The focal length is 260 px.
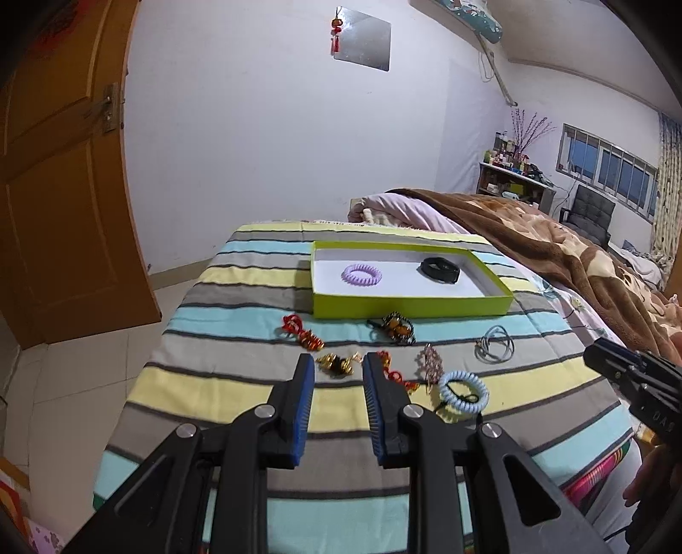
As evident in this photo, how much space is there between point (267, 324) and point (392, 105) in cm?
166.7

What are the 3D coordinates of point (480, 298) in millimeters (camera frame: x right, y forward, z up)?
(184, 300, -7)

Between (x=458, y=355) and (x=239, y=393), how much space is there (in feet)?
0.743

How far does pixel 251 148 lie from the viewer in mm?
1112

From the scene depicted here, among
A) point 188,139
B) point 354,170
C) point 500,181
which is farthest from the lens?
point 500,181

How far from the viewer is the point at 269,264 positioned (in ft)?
1.299

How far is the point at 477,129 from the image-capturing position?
179.3cm

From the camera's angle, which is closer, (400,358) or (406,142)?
(400,358)

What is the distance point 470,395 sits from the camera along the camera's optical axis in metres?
0.214

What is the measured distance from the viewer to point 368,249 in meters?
0.417

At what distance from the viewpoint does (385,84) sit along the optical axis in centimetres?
121.7

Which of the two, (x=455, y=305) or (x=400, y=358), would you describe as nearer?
(x=400, y=358)

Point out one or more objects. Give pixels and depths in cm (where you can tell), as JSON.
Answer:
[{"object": "pale blue coil hair tie", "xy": [463, 391]}, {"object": "smooth black band", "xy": [440, 269]}, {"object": "ridged purple coil tie", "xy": [361, 275]}, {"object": "striped blanket", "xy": [239, 379], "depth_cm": 21.8}, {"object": "lime-green cardboard tray", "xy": [409, 306], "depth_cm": 29.5}]

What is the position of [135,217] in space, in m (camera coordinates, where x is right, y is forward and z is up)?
(-0.994, 0.976, 0.376)

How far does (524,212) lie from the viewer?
3.757 ft

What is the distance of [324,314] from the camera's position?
29.3 cm

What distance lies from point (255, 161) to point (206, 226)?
0.420m

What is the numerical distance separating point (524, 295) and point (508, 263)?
0.142 m
